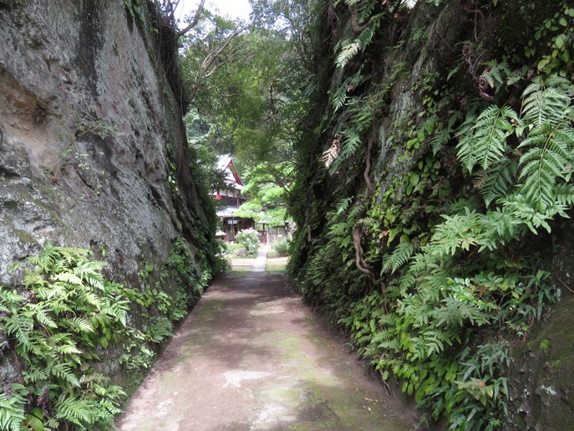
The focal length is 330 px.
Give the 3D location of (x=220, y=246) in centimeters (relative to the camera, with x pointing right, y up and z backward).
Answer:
(-261, -122, -1303)

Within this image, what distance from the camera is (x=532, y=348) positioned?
2134 mm

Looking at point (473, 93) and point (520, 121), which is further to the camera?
point (473, 93)

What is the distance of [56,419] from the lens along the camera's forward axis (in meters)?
2.33

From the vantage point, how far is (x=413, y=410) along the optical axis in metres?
3.19

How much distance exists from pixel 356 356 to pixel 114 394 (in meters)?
3.00

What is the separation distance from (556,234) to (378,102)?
2814 millimetres

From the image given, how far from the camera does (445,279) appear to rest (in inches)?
111

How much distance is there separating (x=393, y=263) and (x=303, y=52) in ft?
26.0

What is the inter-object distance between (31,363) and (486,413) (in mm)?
3213

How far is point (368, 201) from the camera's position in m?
4.51

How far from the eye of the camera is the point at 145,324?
4456mm

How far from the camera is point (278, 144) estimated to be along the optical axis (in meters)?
14.4

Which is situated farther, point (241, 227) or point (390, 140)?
point (241, 227)

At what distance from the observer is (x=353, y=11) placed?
5436mm

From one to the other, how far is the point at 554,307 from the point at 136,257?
4754mm

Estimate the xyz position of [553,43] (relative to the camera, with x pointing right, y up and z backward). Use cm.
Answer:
(192, 124, -249)

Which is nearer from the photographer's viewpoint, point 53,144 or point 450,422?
point 450,422

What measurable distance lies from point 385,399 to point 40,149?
15.6 feet

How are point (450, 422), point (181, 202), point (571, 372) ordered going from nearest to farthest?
1. point (571, 372)
2. point (450, 422)
3. point (181, 202)

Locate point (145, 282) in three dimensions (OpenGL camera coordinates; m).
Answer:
(-2.11, -1.00, -4.90)

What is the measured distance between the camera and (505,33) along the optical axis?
112 inches

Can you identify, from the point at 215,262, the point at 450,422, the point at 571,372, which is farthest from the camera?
the point at 215,262
